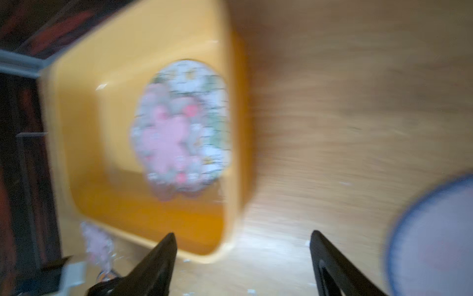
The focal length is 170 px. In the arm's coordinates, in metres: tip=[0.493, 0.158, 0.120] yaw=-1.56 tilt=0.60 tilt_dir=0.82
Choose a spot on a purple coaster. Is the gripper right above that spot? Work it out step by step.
Purple coaster: pixel (429, 258)
Where the gripper would land: (278, 189)
Offset right in the picture ≈ 0.126 m
Offset up in the picture ≈ -0.037 m
Picture right, in the arm's axes = (cos(yaw), sin(yaw)) = (cos(-1.56), sin(-1.56)) = (0.011, -1.000)
Picture up, in the arm's axes = (-sin(yaw), cos(yaw)) = (1.000, 0.011)
Move = offset right × picture right + offset up × picture up = 0.126 × (0.011, -1.000) + (-0.037) × (1.000, 0.011) = (-0.036, -0.126) m
New position = tip + move = (0.493, 0.158) + (-0.036, -0.126) = (0.457, 0.032) m
Distance to move = √((-0.036)² + (-0.126)²) = 0.131 m
Lined up (within 0.02 m)? 0.131 ≥ 0.02, so no
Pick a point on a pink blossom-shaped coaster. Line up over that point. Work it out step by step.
Pink blossom-shaped coaster: pixel (179, 128)
Where the gripper would land: (278, 189)
Offset right in the picture ≈ -0.146 m
Offset up in the picture ≈ 0.065 m
Picture right, in the arm's axes = (cos(yaw), sin(yaw)) = (cos(-1.56), sin(-1.56)) = (0.011, -1.000)
Picture up, in the arm's axes = (-sin(yaw), cos(yaw)) = (1.000, 0.011)
Move = offset right × picture right + offset up × picture up = -0.146 × (0.011, -1.000) + 0.065 × (1.000, 0.011) = (0.063, 0.147) m
New position = tip + move = (0.493, 0.158) + (0.063, 0.147) = (0.556, 0.305) m
Distance to move = √(0.063² + 0.147²) = 0.160 m
Already lined up (within 0.02 m)? 0.160 ≥ 0.02, so no
